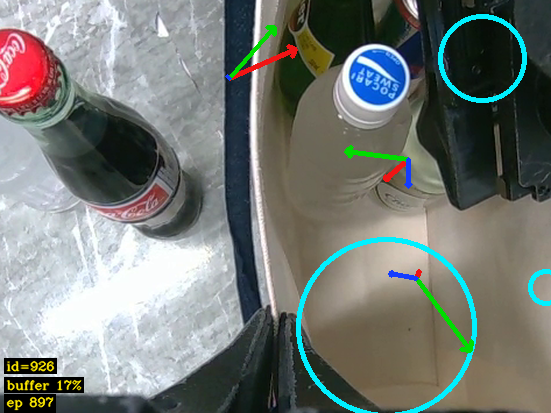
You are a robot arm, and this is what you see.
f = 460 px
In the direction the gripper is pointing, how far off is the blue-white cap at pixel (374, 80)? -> approximately 0.10 meters
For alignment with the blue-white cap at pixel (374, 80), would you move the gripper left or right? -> right
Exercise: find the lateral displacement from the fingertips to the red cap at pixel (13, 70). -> 0.09 meters to the left
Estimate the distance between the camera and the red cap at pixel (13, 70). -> approximately 0.15 meters
